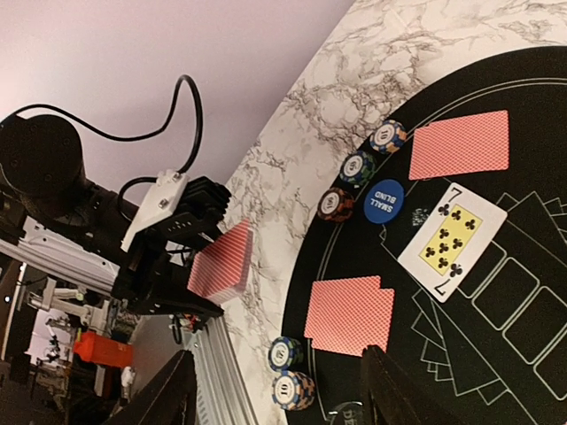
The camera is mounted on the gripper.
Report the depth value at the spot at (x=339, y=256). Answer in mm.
319 millimetres
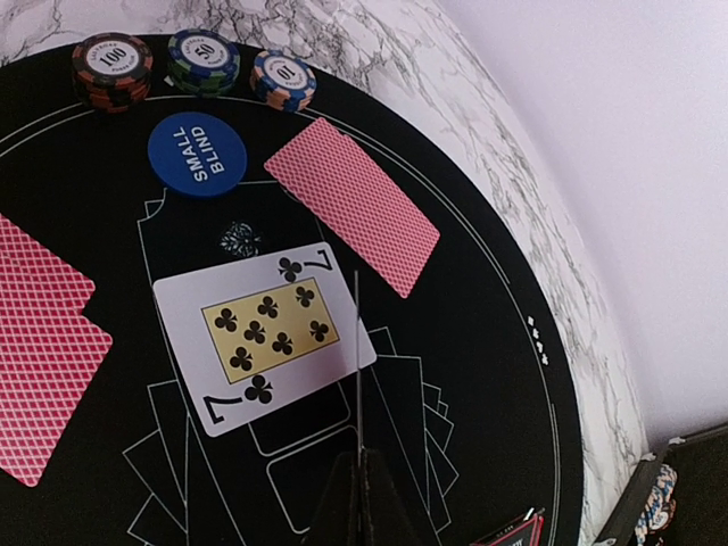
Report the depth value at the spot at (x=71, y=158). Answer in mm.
131 millimetres
